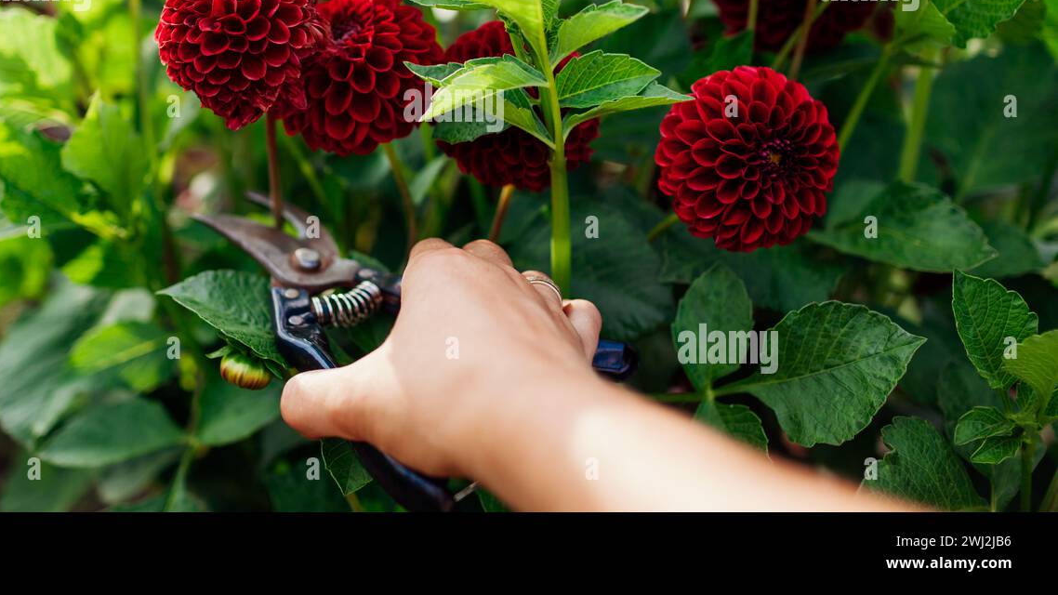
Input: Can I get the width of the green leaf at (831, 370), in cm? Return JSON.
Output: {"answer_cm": 6.5}
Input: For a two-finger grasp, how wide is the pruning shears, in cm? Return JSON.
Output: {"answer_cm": 6.3}
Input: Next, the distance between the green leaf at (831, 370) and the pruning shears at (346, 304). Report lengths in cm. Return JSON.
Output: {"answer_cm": 23.6}
